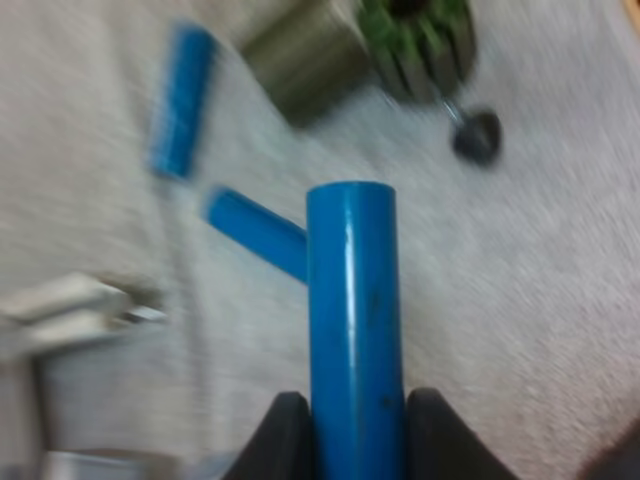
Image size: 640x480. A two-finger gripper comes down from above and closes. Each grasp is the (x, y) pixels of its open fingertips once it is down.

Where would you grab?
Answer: [[153, 105], [226, 110]]

